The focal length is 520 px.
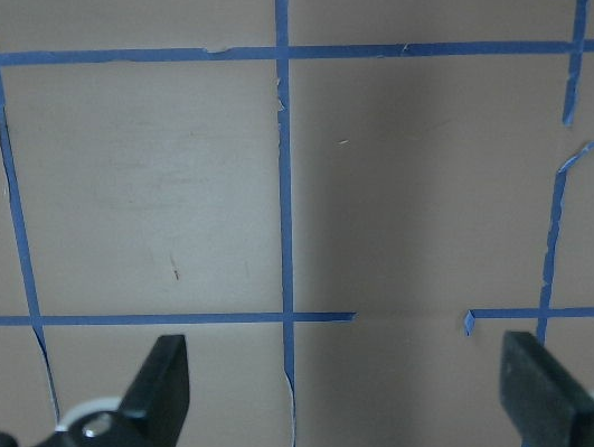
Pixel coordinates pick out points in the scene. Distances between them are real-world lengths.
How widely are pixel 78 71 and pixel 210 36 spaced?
0.112m

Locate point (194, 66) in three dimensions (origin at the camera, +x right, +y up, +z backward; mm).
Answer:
(-84, 127, -426)

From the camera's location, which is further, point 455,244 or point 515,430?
point 515,430

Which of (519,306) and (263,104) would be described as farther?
(519,306)

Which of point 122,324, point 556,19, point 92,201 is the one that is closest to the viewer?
point 556,19

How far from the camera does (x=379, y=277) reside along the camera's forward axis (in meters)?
0.480

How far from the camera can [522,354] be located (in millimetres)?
129

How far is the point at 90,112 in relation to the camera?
0.438 meters

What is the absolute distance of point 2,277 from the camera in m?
0.486

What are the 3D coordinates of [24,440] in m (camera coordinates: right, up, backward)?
(-0.281, -0.223, -0.543)

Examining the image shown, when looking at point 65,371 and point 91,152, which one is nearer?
point 91,152

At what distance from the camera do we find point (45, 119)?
440 mm

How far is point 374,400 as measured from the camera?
1.705 feet

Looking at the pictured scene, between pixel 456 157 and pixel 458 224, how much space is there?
6.1 cm

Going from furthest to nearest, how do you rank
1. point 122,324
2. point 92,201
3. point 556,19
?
point 122,324 > point 92,201 > point 556,19

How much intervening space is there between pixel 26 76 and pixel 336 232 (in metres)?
0.289

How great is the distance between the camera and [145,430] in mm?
110

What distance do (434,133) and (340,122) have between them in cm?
8.0

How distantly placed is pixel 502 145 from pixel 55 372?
469 mm

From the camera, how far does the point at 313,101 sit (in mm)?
433

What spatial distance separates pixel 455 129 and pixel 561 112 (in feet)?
0.288

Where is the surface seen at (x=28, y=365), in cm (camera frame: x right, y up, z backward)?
(-26.2, -13.9, -51.5)

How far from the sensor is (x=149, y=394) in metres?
0.113
